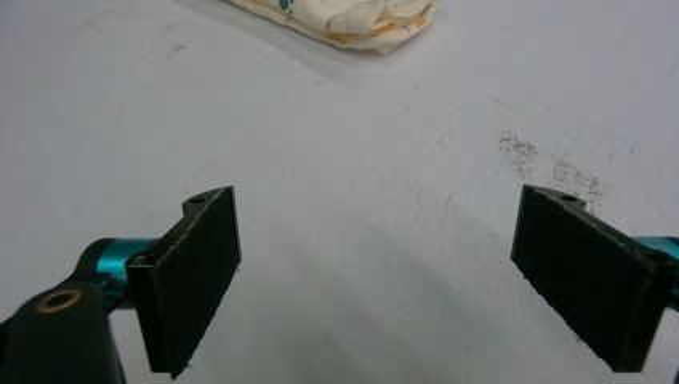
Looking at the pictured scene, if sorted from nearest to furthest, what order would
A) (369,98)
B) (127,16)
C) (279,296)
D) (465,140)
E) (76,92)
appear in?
(279,296) → (465,140) → (369,98) → (76,92) → (127,16)

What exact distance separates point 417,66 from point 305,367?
6.76 inches

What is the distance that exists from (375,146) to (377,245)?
5.4 cm

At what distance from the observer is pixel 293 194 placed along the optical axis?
0.161 meters

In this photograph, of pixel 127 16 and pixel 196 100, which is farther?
pixel 127 16

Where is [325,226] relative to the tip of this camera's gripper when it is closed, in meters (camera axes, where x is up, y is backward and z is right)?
(-0.008, -0.038, -0.014)

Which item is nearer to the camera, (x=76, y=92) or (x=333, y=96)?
(x=333, y=96)

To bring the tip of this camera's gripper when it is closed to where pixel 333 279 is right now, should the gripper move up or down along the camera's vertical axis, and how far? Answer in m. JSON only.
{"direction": "down", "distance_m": 0.028}

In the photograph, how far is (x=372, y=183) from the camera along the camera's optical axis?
0.161m

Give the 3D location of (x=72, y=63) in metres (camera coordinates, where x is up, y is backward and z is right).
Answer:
(0.090, -0.241, -0.186)

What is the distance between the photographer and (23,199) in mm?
175

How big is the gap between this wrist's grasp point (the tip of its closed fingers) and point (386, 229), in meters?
0.037

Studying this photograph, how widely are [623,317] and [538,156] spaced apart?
0.364 ft

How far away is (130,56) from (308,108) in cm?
14.3

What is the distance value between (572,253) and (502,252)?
60 mm

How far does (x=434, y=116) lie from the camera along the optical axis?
18.3 centimetres

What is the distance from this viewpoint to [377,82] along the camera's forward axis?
201mm

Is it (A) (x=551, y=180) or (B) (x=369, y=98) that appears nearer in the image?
(A) (x=551, y=180)

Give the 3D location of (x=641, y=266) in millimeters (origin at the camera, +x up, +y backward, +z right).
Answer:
(-14, -63, 55)

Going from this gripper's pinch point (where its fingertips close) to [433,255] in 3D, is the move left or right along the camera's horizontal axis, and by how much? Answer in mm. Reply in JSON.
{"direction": "right", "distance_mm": 29}

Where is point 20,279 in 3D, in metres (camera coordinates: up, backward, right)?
(-0.038, -0.150, -0.138)

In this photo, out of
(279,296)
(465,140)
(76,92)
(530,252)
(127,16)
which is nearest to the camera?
(530,252)

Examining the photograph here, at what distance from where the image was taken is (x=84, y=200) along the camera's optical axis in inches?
6.71

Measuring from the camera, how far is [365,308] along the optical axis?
0.424 ft

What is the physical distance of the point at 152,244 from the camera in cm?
7.3

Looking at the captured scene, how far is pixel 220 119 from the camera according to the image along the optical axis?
0.638 feet
